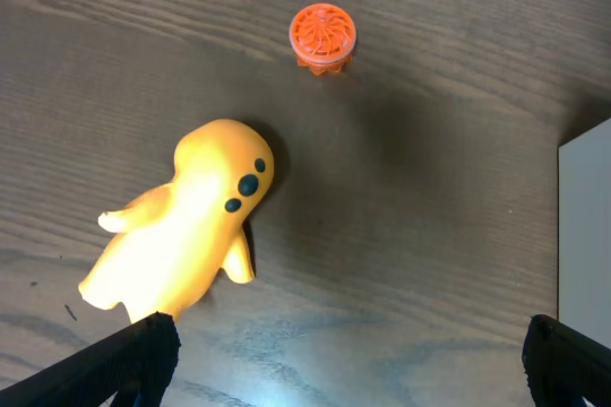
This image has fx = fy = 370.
To line up with the orange round toy near (321,26), the gripper must shift left.
Along where the gripper points, the separation between its tips and the orange round toy near (321,26) is 24.3 centimeters.
For the arm to point straight at the orange round toy near (321,26), its up/down shift in the gripper's own frame is 7.1 centimeters up.
